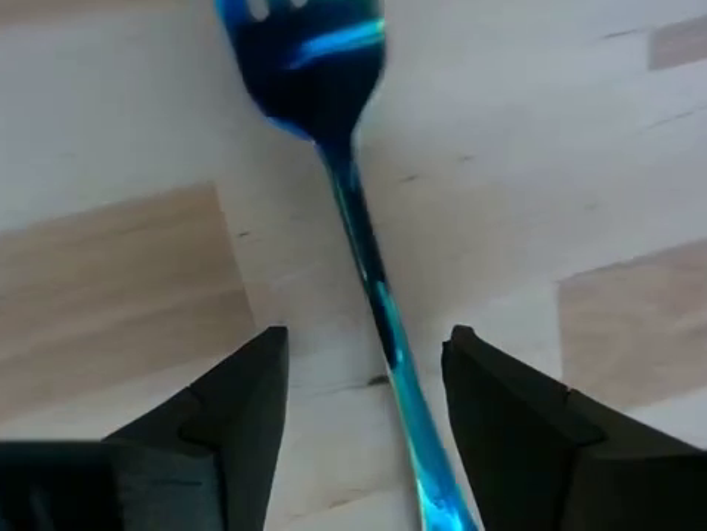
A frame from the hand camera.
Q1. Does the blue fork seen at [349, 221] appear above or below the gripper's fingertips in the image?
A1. above

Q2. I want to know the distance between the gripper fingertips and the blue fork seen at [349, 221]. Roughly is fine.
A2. 3 cm

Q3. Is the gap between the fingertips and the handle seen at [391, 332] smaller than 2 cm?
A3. yes

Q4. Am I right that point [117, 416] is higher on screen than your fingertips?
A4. no

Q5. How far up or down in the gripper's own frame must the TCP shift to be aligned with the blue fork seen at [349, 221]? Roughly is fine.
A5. up by 3 cm

